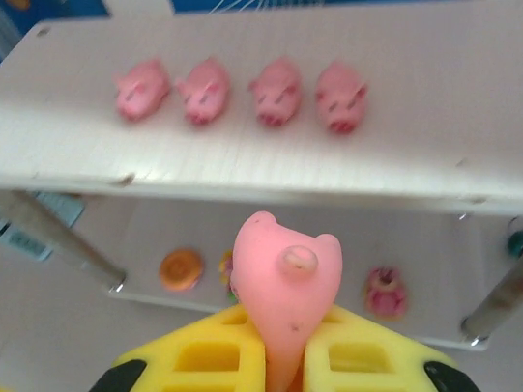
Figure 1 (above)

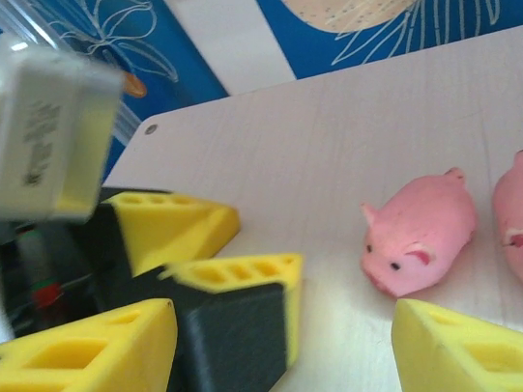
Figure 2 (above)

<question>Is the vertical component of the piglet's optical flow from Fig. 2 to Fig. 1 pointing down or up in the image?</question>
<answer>up</answer>
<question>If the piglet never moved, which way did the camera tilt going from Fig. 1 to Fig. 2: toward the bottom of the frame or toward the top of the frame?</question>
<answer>toward the top of the frame</answer>
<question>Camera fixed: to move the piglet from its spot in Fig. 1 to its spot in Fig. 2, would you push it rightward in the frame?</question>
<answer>yes</answer>
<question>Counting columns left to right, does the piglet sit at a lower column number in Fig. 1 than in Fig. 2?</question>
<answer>yes</answer>
